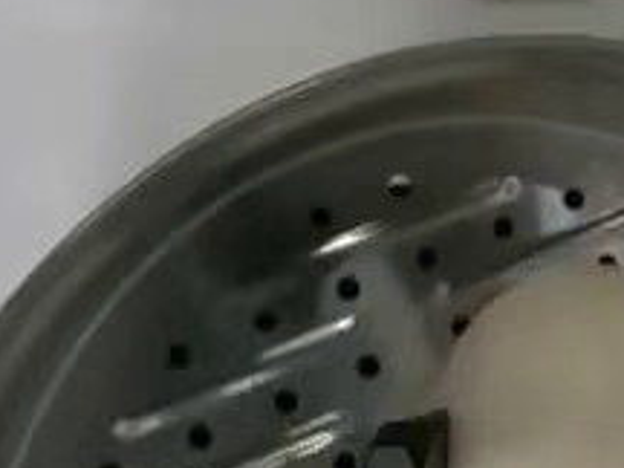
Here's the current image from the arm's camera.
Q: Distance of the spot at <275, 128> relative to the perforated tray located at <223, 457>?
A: 10.5 cm
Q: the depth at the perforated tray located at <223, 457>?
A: 28.0 cm
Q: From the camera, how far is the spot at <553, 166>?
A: 29.2 cm
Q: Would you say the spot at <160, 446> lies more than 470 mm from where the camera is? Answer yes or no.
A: no
